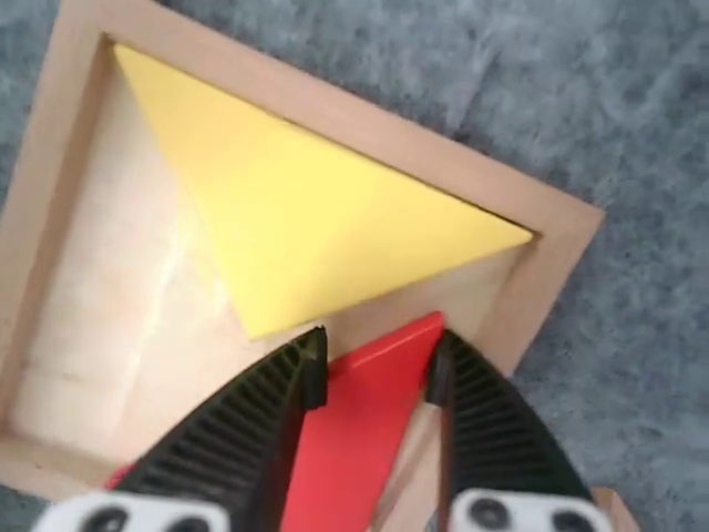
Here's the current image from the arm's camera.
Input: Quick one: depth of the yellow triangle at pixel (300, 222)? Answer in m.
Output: The depth is 0.117 metres.
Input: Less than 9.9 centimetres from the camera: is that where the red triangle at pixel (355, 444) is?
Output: no
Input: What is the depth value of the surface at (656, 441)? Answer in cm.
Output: Looks like 13.2 centimetres.
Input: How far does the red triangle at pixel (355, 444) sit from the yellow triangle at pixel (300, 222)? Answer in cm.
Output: Approximately 5.8 centimetres.
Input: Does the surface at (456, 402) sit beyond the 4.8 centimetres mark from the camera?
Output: yes
